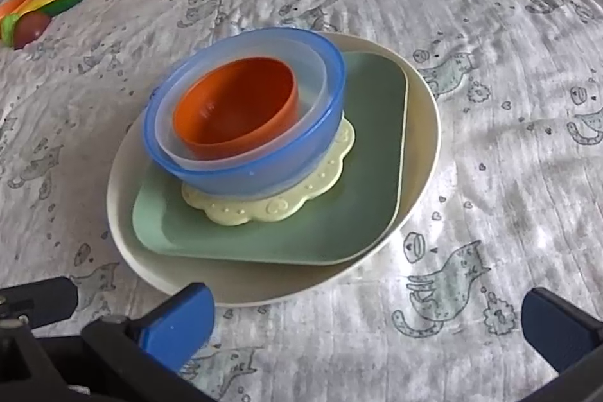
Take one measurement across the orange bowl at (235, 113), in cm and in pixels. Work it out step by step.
Real size ≈ 6.6 cm
Edge pixels: (174, 132), (296, 84)
Size in the image = sqrt((296 - 174)^2 + (132 - 84)^2) = 131 px
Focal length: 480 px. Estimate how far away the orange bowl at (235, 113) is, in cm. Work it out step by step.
Depth = focal length * real size / size in the image = 480 * 6.6 / 131 = 24.2 cm
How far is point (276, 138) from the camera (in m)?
0.201
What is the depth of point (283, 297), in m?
0.191
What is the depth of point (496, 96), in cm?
27.0
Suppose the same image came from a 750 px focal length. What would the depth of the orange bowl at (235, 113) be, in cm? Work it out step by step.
Depth = focal length * real size / size in the image = 750 * 6.6 / 131 = 37.8 cm
